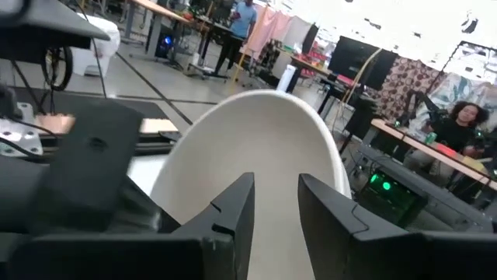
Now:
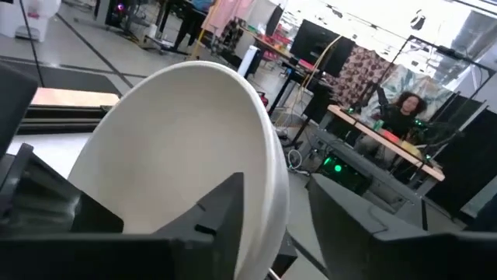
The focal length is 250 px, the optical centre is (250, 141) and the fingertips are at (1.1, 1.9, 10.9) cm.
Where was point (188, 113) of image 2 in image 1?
[251, 137]
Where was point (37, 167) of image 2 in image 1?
[131, 189]
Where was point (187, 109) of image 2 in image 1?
[250, 133]
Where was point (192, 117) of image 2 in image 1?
[255, 140]
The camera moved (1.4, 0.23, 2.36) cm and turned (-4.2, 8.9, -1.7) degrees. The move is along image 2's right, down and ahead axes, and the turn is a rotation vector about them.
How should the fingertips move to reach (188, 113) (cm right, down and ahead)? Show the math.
In image 1: (251, 137)
Lens distortion: small
Without the rotation = (251, 137) rotated by (4.2, -8.9, 1.7) degrees = (212, 118)
Shift in x = 212 - 188 = 24 px
Pixels from centre = 212 - 250 = -38 px
Depth = (focal length * move right - pixels from centre * move ahead) / shift = (250 * 1.4 - (-38) * 2.36) / 24 = (350 - (-89.68)) / 24 = 439.68 / 24 = 18.3 cm
Right of the camera = (x - centre x) * depth / focal length = (188 - 250) * 18.3 / 250 = -4.5 cm
Down from the camera = (y - centre y) * depth / focal length = (113 - 141) * 18.3 / 250 = -2.0 cm
Offset = (right, down, depth) - fingertips = (-4.5, -2.0, 18.3) - (1.1, 1.9, 10.9) = (-5.6, -3.9, 7.4) cm
Between the fingers? no
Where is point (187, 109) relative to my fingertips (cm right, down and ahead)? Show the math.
In image 1: (250, 133)
Lens distortion: small
Without the rotation = (250, 133) rotated by (4.2, -8.9, 1.7) degrees = (211, 114)
Shift in x = 211 - 187 = 24 px
Pixels from centre = 211 - 250 = -39 px
Depth = (focal length * move right - pixels from centre * move ahead) / shift = (250 * 1.4 - (-39) * 2.36) / 24 = (350 - (-92.04)) / 24 = 442.04 / 24 = 18.4 cm
Right of the camera = (x - centre x) * depth / focal length = (187 - 250) * 18.4 / 250 = -4.6 cm
Down from the camera = (y - centre y) * depth / focal length = (109 - 141) * 18.4 / 250 = -2.4 cm
Offset = (right, down, depth) - fingertips = (-4.6, -2.4, 18.4) - (1.1, 1.9, 10.9) = (-5.7, -4.3, 7.5) cm
Between the fingers? no
